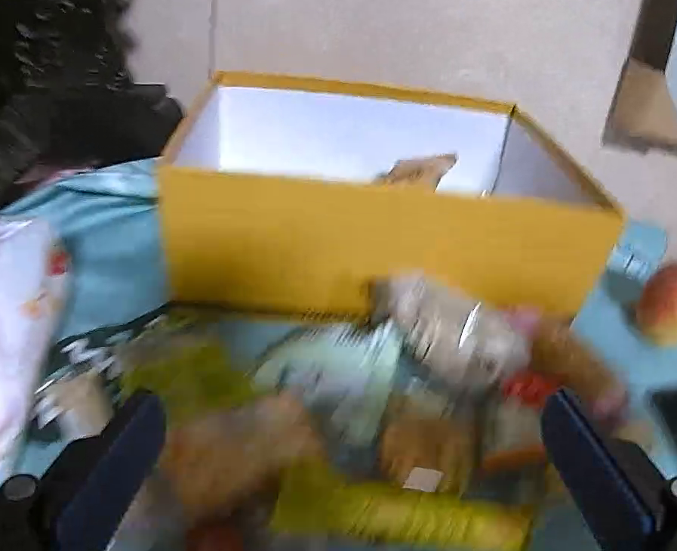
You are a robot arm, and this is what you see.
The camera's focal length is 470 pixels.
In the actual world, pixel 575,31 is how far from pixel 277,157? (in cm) 36.6
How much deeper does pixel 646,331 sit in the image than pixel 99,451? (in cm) 26.9
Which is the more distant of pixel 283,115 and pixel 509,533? pixel 283,115
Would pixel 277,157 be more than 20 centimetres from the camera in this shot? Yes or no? yes
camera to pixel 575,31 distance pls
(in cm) 41.6
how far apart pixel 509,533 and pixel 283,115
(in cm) 41.9
